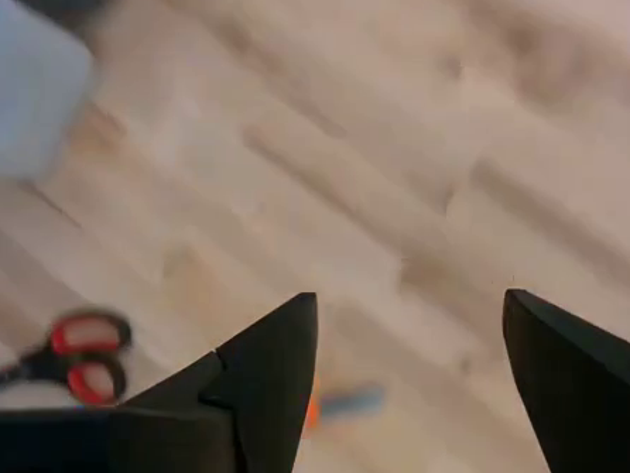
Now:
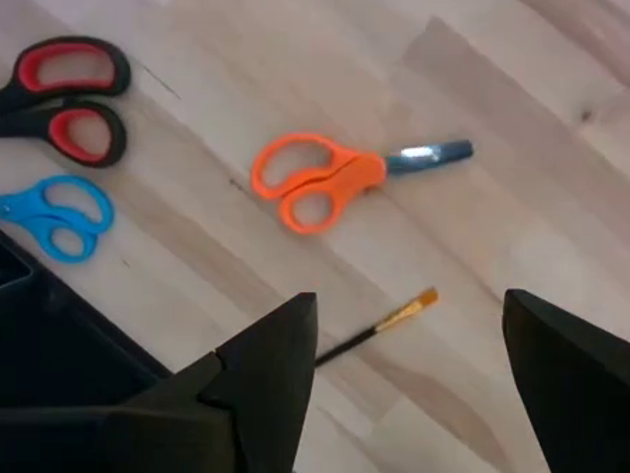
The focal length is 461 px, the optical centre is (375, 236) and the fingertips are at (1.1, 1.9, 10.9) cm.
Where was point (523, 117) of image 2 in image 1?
[421, 369]
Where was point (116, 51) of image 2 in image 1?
[122, 321]
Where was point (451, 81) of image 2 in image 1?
[367, 342]
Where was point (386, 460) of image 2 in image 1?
out of view
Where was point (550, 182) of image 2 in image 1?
[447, 418]
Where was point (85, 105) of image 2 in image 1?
[97, 358]
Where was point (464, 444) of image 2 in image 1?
out of view
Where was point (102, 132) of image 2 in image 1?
[107, 379]
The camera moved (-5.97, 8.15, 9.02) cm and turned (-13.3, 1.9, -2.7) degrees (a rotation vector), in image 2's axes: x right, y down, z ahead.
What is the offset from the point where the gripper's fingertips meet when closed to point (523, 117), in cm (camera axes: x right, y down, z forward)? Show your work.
In image 1: (421, 369)
Lens distortion: small
With the camera's turn undone = (421, 369) rotated by (13.3, -1.9, 2.7) degrees = (400, 260)
Parallax in y = 260 - 117 = 143 px
Pixels from centre = 260 - 236 = 24 px
Depth = (focal length * move down - pixels from centre * move ahead) / parallax = (461 * 8.15 - 24 * 9.02) / 143 = (3757.15 - 216.48) / 143 = 3540.67 / 143 = 24.8 cm
Right of the camera = (x - centre x) * depth / focal length = (523 - 375) * 24.8 / 461 = 8.0 cm
Down from the camera = (y - centre y) * depth / focal length = (117 - 236) * 24.8 / 461 = -6.4 cm
From the fingertips = (right, down, depth) - fingertips = (8.0, -6.4, 24.8) - (1.1, 1.9, 10.9) = (6.9, -8.3, 13.9) cm
Is that point where the fingertips would close? no
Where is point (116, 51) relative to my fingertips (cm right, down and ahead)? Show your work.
In image 1: (122, 321)
Lens distortion: small
With the camera's turn undone = (122, 321) rotated by (13.3, -1.9, 2.7) degrees = (104, 201)
Parallax in y = 201 - 51 = 150 px
Pixels from centre = 201 - 236 = -35 px
Depth = (focal length * move down - pixels from centre * move ahead) / parallax = (461 * 8.15 - (-35) * 9.02) / 150 = (3757.15 - (-315.7)) / 150 = 4072.85 / 150 = 27.2 cm
Right of the camera: about -15.5 cm
Down from the camera: about -11.1 cm
From the fingertips = (right, down, depth) - fingertips = (-15.5, -11.1, 27.2) - (1.1, 1.9, 10.9) = (-16.6, -13.0, 16.3) cm
Is that point where the fingertips would close? no
